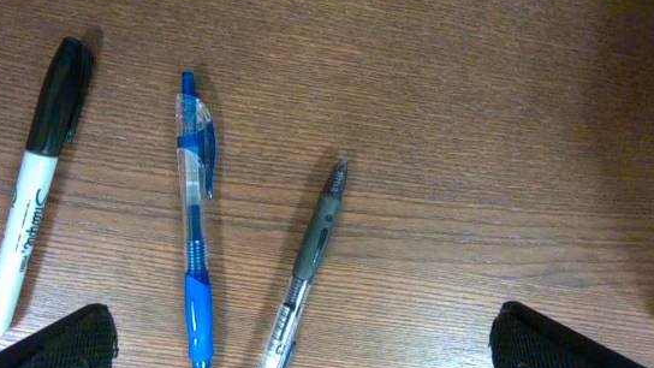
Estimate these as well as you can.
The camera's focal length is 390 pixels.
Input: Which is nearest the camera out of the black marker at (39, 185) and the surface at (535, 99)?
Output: black marker at (39, 185)
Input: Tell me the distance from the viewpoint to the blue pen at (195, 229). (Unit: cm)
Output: 17.0
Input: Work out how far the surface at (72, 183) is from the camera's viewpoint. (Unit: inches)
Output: 6.7
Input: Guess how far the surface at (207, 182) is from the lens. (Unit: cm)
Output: 17.2
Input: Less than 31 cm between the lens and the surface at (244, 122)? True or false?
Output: true
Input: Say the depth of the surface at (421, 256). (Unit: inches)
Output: 7.5
